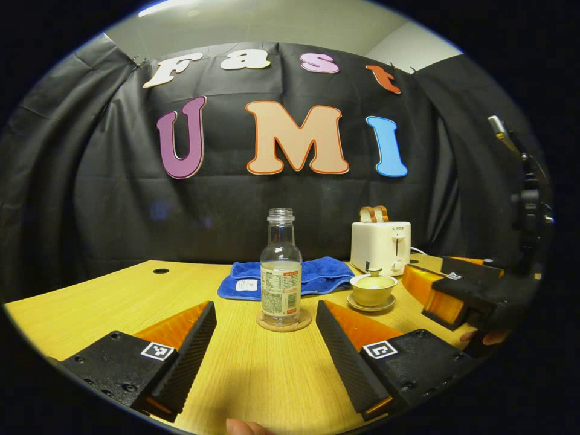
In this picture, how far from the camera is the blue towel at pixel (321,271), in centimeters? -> Looks like 47.9 centimeters.
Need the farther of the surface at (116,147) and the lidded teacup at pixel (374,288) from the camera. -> The farther one is the surface at (116,147).
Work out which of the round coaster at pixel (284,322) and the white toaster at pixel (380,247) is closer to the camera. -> The round coaster.
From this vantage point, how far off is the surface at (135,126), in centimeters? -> 52.8 centimeters.
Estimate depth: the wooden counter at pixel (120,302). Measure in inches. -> It's roughly 10.2 inches from the lens.
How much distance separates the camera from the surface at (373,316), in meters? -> The surface at (373,316) sits about 0.287 meters away.
